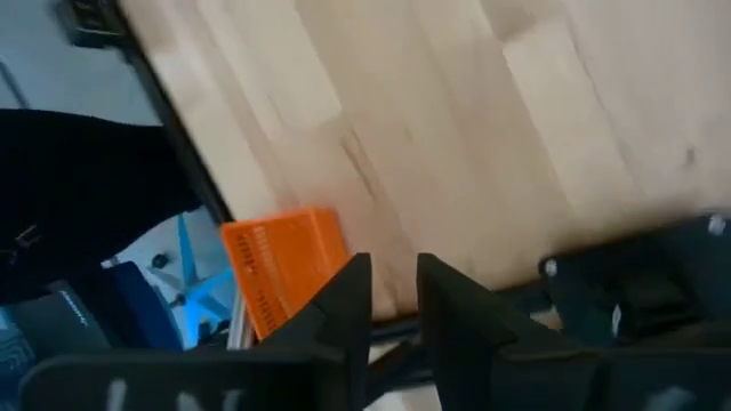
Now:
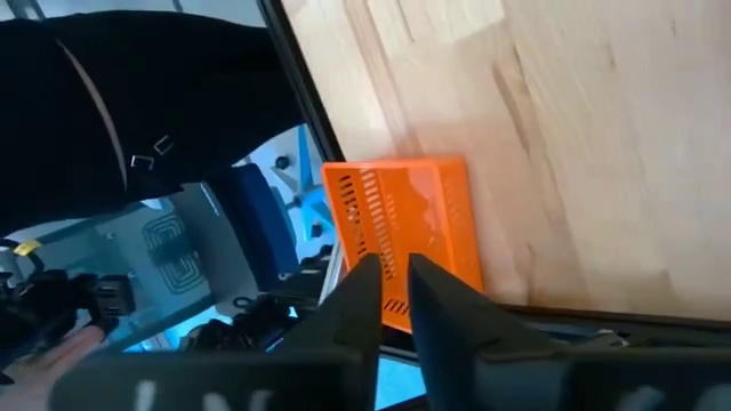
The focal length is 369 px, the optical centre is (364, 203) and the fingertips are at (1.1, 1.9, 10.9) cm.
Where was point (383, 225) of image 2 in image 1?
[276, 275]
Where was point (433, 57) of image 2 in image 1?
[301, 139]
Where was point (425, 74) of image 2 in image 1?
[297, 151]
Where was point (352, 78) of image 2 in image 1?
[239, 157]
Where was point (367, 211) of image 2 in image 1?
[262, 264]
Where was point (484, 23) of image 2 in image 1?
[331, 114]
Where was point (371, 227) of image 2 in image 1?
[267, 277]
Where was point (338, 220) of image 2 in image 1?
[239, 277]
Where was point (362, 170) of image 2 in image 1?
[255, 226]
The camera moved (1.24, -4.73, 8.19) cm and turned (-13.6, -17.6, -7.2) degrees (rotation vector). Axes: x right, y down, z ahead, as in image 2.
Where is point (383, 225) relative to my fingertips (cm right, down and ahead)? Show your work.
Same point in image 1: (276, 275)
Lens distortion: small
With the camera's turn undone = (276, 275) rotated by (13.6, 17.6, 7.2) degrees = (389, 181)
Parallax in y = 181 − 225 = -44 px
Pixels from centre = 181 − 203 = -22 px
Depth = (focal length × move down − pixels from centre × move ahead) / parallax = (369 × (-4.73) − (-22) × 8.19) / (-44) = (-1745.37 − (-180.18)) / (-44) = -1565.19 / (-44) = 35.6 cm
Right of the camera = (x − centre x) × depth / focal length = (383 − 364) × 35.6 / 369 = 1.8 cm
Down from the camera = (y − centre y) × depth / focal length = (225 − 203) × 35.6 / 369 = 2.1 cm
From the fingertips = (right, down, depth) − fingertips = (1.8, 2.1, 35.6) − (1.1, 1.9, 10.9) = (0.7, 0.2, 24.7) cm
Between the fingers? no
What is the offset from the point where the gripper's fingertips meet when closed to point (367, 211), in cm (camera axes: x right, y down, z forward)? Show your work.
Same point in image 1: (262, 264)
Lens distortion: small
With the camera's turn undone = (262, 264) rotated by (13.6, 17.6, 7.2) degrees = (377, 169)
Parallax in y = 169 − 211 = -42 px
Pixels from centre = 169 − 203 = -34 px
Depth = (focal length × move down − pixels from centre × move ahead) / parallax = (369 × (-4.73) − (-34) × 8.19) / (-42) = (-1745.37 − (-278.46)) / (-42) = -1466.91 / (-42) = 34.9 cm
Right of the camera = (x − centre x) × depth / focal length = (367 − 364) × 34.9 / 369 = 0.3 cm
Down from the camera = (y − centre y) × depth / focal length = (211 − 203) × 34.9 / 369 = 0.8 cm
From the fingertips = (right, down, depth) − fingertips = (0.3, 0.8, 34.9) − (1.1, 1.9, 10.9) = (-0.8, -1.1, 24.0) cm
Between the fingers? no
